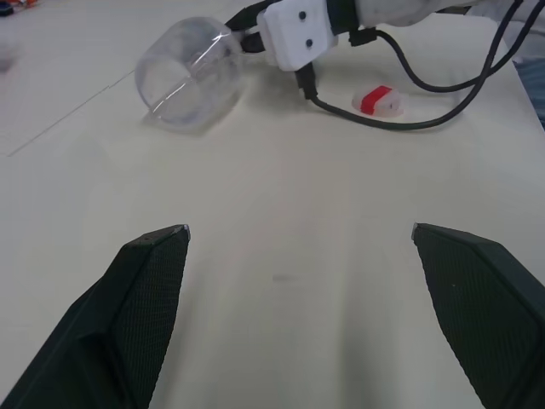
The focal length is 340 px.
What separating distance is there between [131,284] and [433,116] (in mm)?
302

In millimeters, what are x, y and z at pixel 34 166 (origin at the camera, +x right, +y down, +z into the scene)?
(-176, -31, 248)

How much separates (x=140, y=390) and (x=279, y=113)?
0.264 meters

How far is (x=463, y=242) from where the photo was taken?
7.8cm

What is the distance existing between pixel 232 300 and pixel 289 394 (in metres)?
0.051

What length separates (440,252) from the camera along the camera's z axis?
8.8 cm

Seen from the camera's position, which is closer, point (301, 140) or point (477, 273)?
point (477, 273)

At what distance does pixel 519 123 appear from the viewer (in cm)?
29.0

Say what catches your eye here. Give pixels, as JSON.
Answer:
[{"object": "glass", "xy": [188, 80]}]

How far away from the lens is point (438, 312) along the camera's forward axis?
8.8 cm

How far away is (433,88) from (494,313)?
30.3 centimetres

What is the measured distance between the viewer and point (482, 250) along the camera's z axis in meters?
0.073

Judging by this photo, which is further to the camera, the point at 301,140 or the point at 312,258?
the point at 301,140

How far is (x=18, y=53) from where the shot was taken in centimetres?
40.0

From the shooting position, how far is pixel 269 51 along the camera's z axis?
25.2 centimetres

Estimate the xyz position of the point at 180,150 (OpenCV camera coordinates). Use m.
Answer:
(-0.071, -0.045, 0.262)

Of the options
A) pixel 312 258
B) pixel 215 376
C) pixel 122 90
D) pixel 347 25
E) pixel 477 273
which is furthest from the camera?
pixel 122 90

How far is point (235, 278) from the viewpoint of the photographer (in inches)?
7.05
